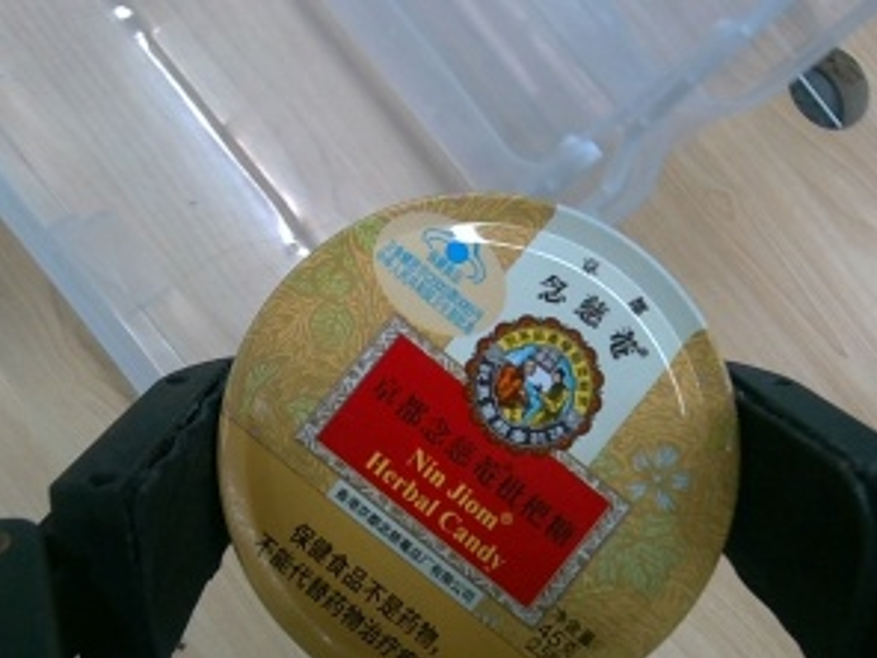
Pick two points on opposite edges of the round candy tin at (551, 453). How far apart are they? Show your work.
True size ≈ 6.4 cm
Edge pixels: (223, 453), (736, 453)
Apparent size = 736 − 223 = 513 px
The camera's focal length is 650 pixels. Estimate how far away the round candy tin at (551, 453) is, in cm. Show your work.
Distance = focal length × true size / apparent size = 650 × 6.4 / 513 = 8.1 cm
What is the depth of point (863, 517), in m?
0.06
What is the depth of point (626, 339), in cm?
7.9
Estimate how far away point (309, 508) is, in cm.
7.9
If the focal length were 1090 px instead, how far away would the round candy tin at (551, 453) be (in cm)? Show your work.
Distance = focal length × true size / apparent size = 1090 × 6.4 / 513 = 13.6 cm
